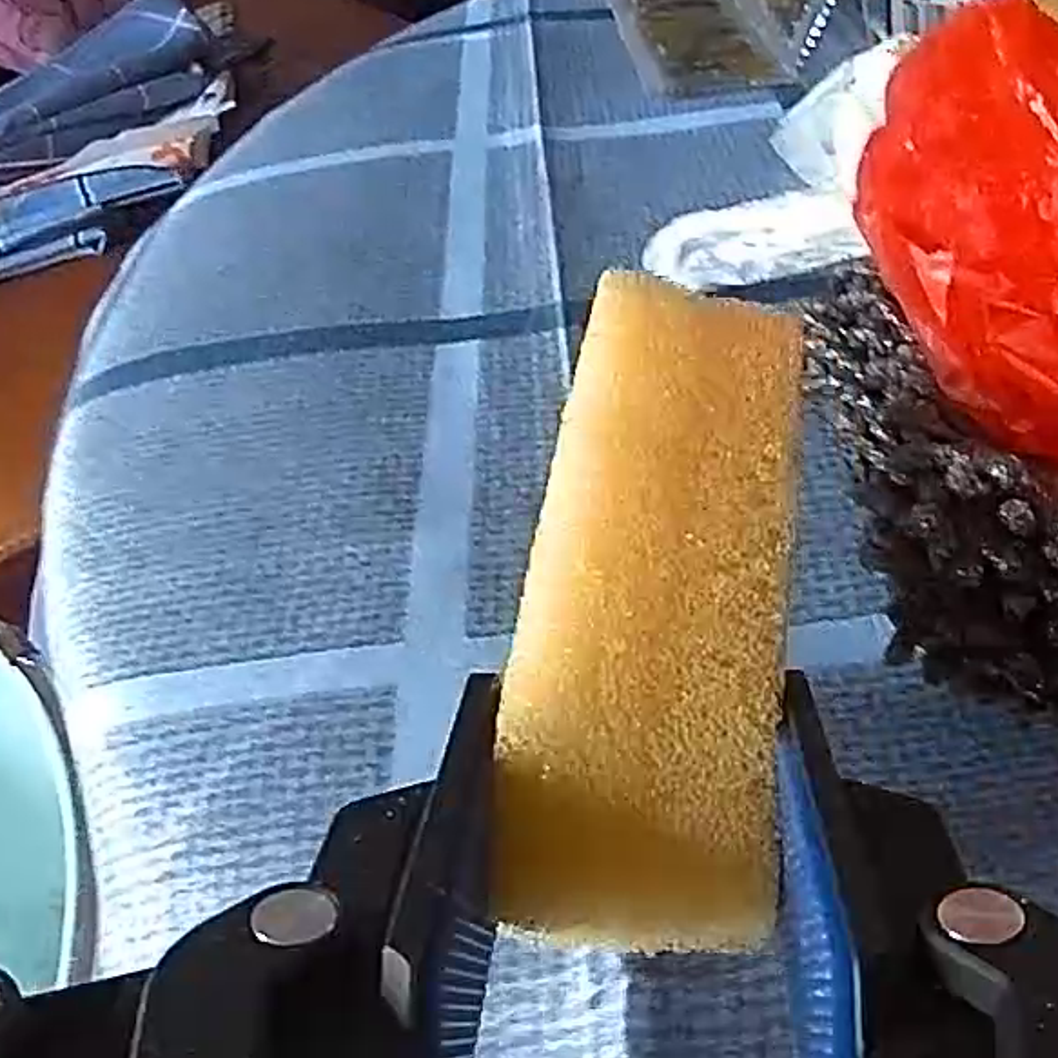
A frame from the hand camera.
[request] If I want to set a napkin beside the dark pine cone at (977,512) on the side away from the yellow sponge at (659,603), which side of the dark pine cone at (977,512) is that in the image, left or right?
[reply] right
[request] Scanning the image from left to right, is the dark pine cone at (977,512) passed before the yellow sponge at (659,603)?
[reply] no
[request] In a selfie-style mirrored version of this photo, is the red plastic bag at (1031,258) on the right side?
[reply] no
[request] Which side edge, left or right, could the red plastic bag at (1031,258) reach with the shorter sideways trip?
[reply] right
